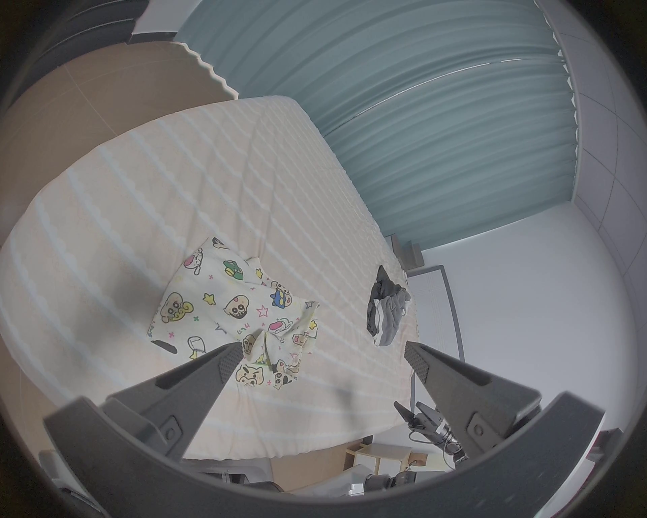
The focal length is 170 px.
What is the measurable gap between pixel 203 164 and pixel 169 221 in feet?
0.55

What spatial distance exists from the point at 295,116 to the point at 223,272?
960 mm

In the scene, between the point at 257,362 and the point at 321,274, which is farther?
the point at 321,274

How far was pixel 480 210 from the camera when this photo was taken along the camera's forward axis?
55.39 inches

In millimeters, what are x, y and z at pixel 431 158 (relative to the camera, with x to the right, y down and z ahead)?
(887, -829, 1169)

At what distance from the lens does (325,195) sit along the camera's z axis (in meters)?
0.79

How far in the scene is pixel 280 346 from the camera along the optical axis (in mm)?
309

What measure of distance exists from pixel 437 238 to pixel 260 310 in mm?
2158

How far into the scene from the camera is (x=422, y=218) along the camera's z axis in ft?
5.44

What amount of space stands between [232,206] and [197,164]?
0.427ft

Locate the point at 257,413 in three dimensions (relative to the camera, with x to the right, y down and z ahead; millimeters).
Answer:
(-130, 304, 260)

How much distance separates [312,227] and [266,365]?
18.13 inches

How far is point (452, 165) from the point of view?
1.16 metres

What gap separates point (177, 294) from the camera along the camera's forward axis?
20.1 cm

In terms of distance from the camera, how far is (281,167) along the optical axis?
56.2 cm

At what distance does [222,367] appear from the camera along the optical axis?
0.07 metres

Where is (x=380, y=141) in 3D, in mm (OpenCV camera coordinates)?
(450, -920, 1164)

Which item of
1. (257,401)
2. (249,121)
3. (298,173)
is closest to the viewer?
(257,401)

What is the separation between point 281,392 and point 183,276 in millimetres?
312

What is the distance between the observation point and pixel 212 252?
0.27m

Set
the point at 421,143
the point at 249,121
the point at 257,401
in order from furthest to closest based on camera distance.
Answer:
1. the point at 421,143
2. the point at 249,121
3. the point at 257,401

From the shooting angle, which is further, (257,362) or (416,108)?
(416,108)

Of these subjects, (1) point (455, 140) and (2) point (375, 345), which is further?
(1) point (455, 140)
